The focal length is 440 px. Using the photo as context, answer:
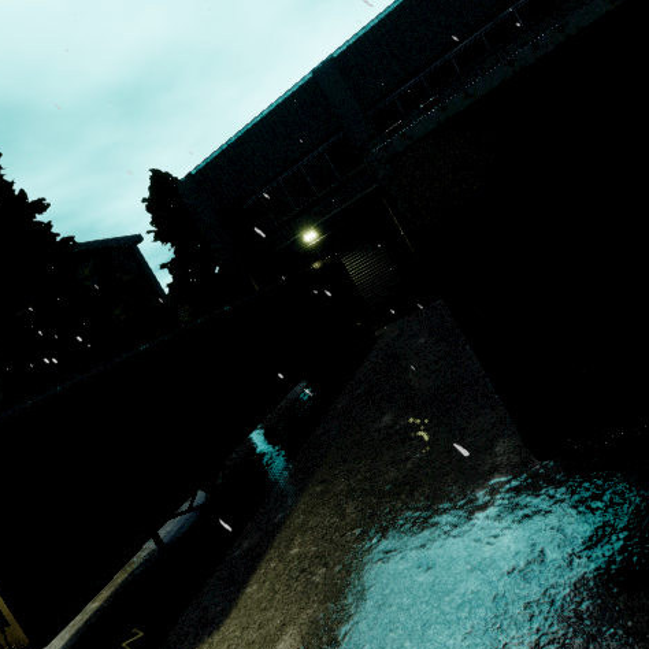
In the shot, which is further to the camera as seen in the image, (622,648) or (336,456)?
(336,456)

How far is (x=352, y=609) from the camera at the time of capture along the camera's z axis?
180 inches

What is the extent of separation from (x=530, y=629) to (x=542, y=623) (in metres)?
0.10

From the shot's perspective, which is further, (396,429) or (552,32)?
(396,429)

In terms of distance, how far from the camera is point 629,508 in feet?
12.5

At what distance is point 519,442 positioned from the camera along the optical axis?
18.3ft

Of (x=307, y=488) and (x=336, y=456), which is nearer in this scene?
(x=307, y=488)

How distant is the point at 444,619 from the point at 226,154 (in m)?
18.7

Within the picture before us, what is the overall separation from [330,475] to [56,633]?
4123mm

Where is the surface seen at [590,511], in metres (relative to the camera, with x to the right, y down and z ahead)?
(2.39, 1.66, 4.02)

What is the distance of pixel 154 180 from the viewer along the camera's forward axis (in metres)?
22.3

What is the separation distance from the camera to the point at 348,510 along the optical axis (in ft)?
21.0

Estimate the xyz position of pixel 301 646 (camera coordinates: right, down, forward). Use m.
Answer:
(-0.22, 3.13, 4.51)

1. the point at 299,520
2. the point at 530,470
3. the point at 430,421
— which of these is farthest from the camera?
the point at 430,421

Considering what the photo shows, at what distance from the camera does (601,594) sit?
3302 millimetres

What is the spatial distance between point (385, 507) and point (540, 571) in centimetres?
240

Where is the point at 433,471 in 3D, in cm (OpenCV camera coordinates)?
(148, 197, 607)

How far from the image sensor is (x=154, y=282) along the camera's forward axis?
1682 inches

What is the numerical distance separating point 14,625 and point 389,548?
4176 millimetres

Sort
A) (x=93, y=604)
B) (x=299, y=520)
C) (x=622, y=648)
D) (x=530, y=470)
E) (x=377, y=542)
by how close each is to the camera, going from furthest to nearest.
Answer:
(x=93, y=604)
(x=299, y=520)
(x=377, y=542)
(x=530, y=470)
(x=622, y=648)

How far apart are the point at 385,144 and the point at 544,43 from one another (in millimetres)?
1062

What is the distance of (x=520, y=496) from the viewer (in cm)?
469

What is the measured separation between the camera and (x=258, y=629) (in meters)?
5.13
